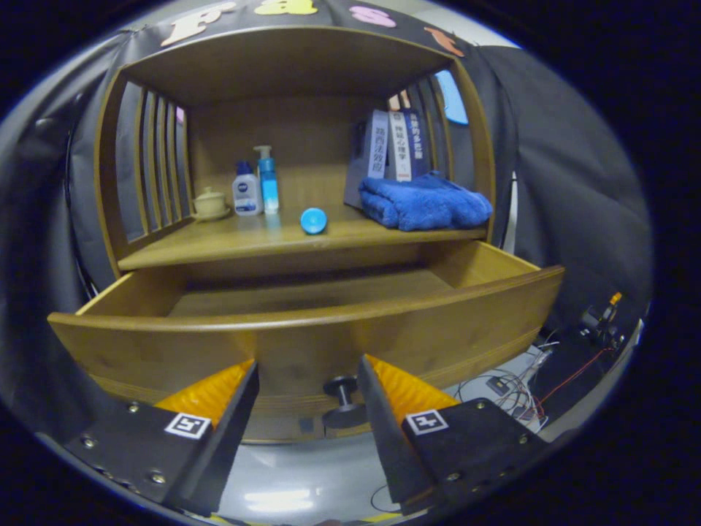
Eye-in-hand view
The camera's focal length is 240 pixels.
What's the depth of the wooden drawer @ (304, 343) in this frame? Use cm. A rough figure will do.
~13cm
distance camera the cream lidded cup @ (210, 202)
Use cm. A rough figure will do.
~42cm
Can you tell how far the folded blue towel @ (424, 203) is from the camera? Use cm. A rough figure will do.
~29cm
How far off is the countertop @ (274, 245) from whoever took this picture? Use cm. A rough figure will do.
~25cm
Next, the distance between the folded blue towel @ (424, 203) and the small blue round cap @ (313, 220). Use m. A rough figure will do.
~0.14m
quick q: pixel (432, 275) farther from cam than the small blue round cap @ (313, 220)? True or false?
True
